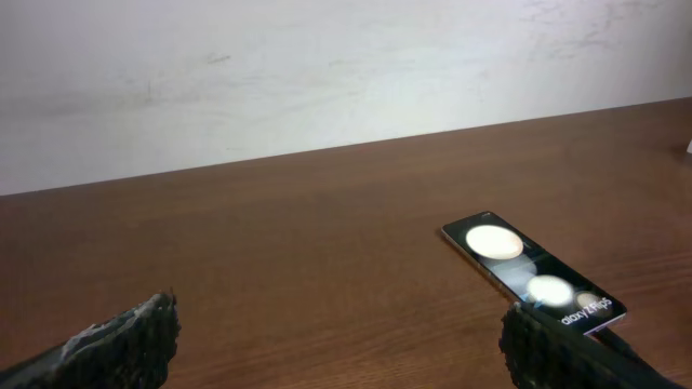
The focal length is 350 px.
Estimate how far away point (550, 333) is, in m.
0.079
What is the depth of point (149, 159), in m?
0.577
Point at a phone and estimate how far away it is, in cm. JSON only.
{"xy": [534, 277], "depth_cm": 32.2}
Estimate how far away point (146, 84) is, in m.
0.523
